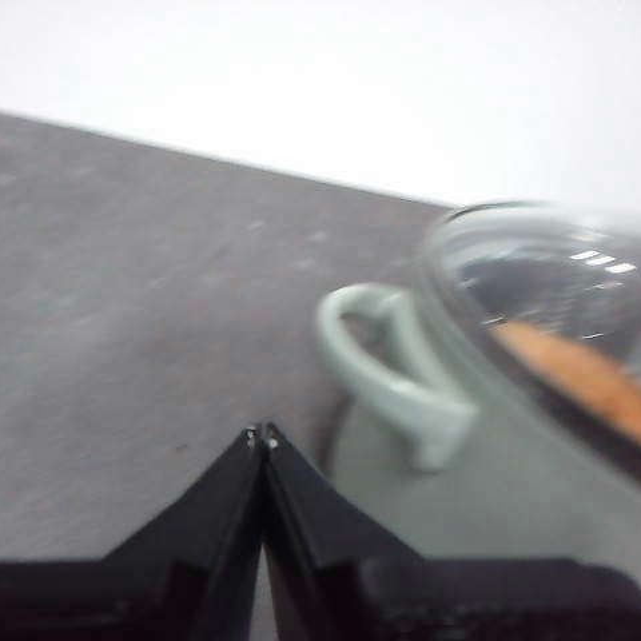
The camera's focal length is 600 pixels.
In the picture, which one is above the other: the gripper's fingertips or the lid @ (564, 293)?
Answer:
the lid @ (564, 293)
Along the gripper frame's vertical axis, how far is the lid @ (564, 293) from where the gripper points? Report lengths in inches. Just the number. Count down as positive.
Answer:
0.9
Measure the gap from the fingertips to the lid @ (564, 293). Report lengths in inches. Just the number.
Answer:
9.2
